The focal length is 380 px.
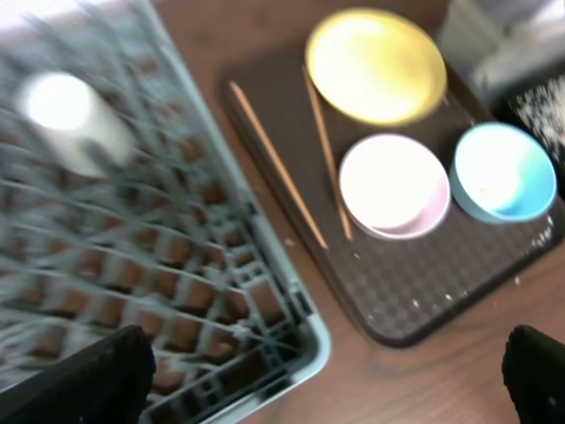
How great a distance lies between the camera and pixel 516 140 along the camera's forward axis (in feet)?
1.407

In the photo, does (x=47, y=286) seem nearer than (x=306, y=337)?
No

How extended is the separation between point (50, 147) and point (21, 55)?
13.4cm

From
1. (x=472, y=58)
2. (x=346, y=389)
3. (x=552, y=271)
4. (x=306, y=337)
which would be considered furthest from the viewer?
(x=472, y=58)

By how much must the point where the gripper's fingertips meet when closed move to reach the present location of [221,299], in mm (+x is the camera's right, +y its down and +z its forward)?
(-69, 54, 299)

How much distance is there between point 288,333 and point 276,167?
0.617ft

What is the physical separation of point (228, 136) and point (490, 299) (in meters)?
0.356

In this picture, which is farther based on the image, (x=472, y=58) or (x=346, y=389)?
(x=472, y=58)

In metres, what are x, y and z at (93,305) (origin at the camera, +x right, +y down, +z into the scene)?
(-0.179, 0.089, 0.384)

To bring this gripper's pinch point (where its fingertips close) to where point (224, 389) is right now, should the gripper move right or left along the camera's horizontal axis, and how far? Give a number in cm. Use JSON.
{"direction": "left", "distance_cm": 6.2}

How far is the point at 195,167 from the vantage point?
442 mm

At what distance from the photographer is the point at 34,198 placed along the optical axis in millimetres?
423

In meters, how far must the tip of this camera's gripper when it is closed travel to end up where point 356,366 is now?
0.318

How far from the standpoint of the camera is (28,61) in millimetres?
481

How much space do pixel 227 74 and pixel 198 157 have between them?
0.129 metres

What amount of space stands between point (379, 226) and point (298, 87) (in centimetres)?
21.2

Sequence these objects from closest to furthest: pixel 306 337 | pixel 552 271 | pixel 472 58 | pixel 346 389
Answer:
pixel 306 337 → pixel 346 389 → pixel 552 271 → pixel 472 58

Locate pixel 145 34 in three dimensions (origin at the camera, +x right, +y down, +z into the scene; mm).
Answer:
(-173, -227, 507)

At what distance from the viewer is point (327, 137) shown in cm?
47.1

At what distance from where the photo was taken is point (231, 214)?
419 millimetres

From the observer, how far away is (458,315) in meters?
0.396

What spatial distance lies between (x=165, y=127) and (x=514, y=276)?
1.441 ft

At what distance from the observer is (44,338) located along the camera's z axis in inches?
14.71

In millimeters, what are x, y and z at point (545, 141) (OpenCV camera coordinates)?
(351, -94, 473)

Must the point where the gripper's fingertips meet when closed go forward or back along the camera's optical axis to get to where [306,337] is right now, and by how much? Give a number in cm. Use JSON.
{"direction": "forward", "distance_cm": 22.3}

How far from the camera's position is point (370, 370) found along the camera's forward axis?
38.0cm

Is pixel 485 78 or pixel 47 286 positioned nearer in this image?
pixel 47 286
